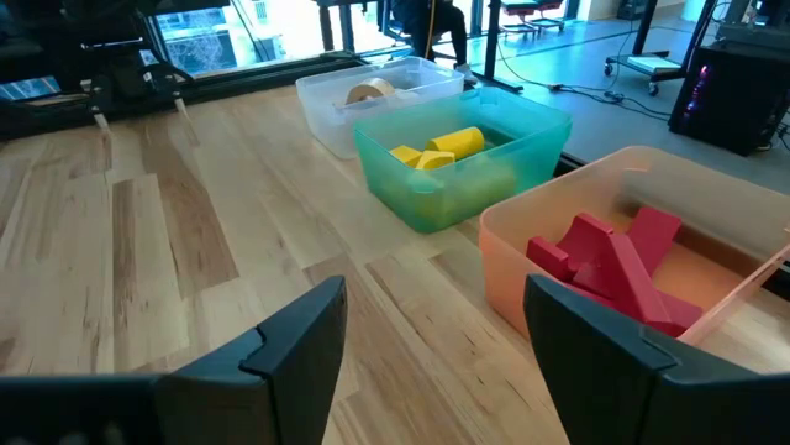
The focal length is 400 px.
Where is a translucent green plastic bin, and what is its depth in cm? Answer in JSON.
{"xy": [442, 195], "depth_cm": 32.6}
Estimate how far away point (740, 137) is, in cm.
218.3
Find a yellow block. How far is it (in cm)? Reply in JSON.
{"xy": [462, 142], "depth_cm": 43.4}
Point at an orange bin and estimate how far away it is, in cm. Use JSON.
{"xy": [731, 246], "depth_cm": 29.5}
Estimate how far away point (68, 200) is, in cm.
41.1
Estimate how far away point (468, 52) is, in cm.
358.8
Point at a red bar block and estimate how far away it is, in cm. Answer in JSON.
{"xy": [654, 229], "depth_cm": 31.0}
